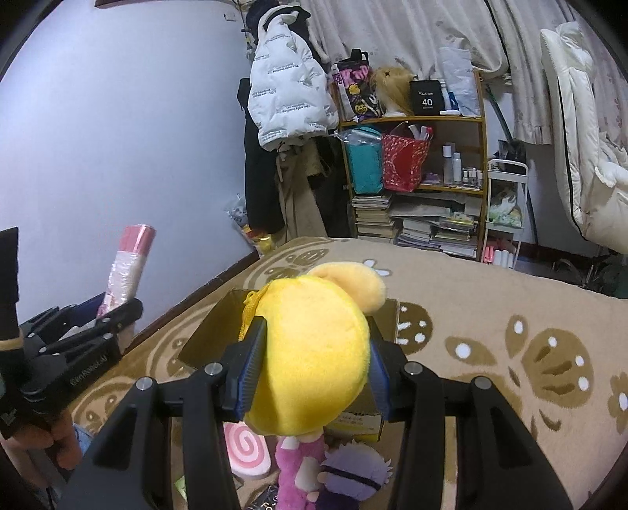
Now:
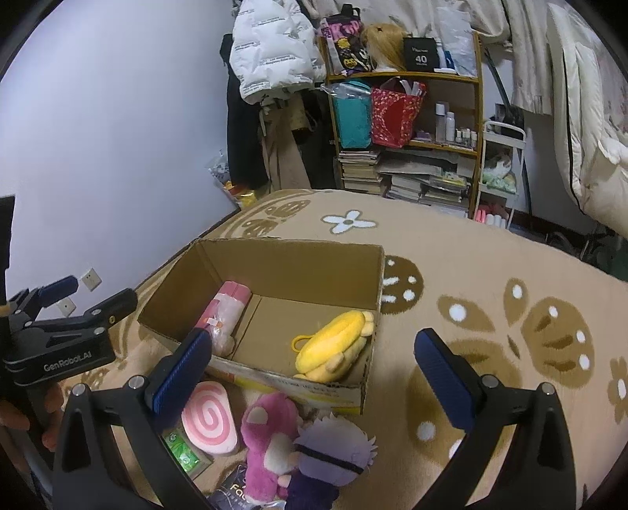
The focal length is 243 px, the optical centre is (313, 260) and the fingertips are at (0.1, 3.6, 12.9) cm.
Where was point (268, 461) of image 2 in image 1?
[298, 480]
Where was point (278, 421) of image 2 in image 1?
[307, 446]
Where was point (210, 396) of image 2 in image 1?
[246, 427]
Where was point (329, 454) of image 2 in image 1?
[351, 472]
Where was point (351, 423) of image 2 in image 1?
[370, 448]
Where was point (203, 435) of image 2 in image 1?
[240, 459]
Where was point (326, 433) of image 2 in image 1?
[349, 455]
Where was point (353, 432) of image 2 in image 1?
[372, 455]
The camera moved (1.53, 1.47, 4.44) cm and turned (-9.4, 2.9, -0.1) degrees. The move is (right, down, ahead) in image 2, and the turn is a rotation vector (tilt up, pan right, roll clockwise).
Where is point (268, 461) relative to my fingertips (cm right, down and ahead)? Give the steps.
Same point in image 1: (298, 480)
Lens distortion: too large to triangulate
Depth ≈ 15.3 cm
Right of the camera ≈ -3.9 cm
Down from the camera ≈ 17.4 cm
Offset = (right, down, depth) - fingertips = (-3.9, 17.4, 15.3) - (0.1, 3.6, 12.9) = (-4.0, 13.8, 2.4) cm
If I closed now, would that point be between the fingertips? no
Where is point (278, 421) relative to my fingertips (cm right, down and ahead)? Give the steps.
Same point in image 1: (307, 446)
Lens distortion: too large to triangulate
Depth ≈ 18.2 cm
Right of the camera ≈ -3.2 cm
Down from the camera ≈ 14.5 cm
Offset = (right, down, depth) - fingertips = (-3.2, 14.5, 18.2) - (0.1, 3.6, 12.9) = (-3.3, 10.9, 5.3) cm
If I closed now, would that point be between the fingertips? no
